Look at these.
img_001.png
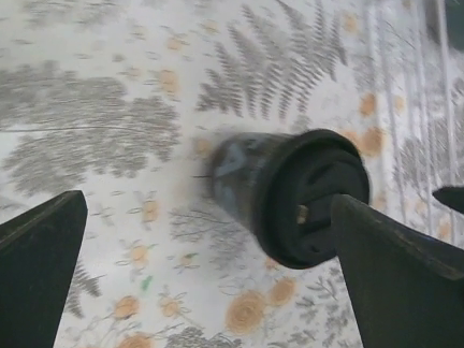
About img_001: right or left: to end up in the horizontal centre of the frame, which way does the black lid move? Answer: left
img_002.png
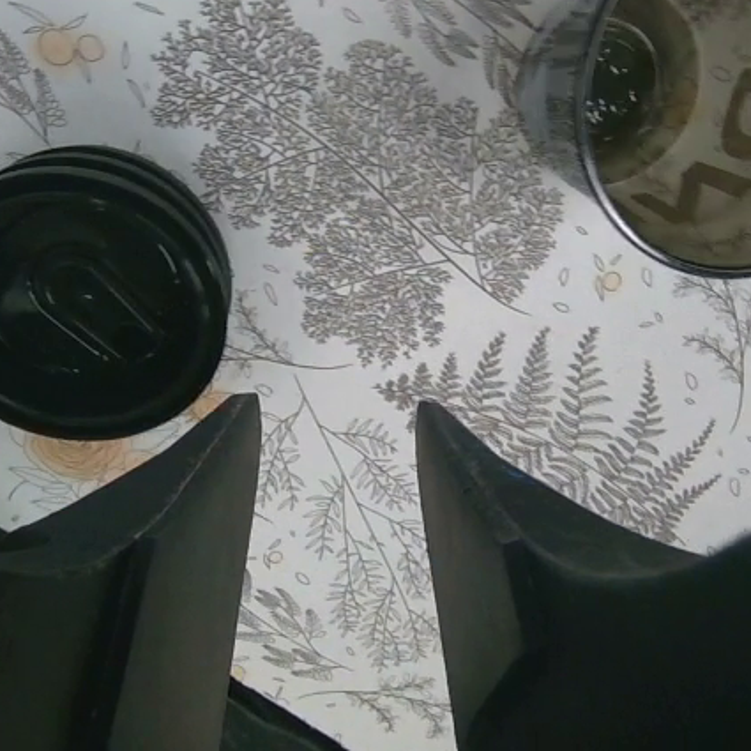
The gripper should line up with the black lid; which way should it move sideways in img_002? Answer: left
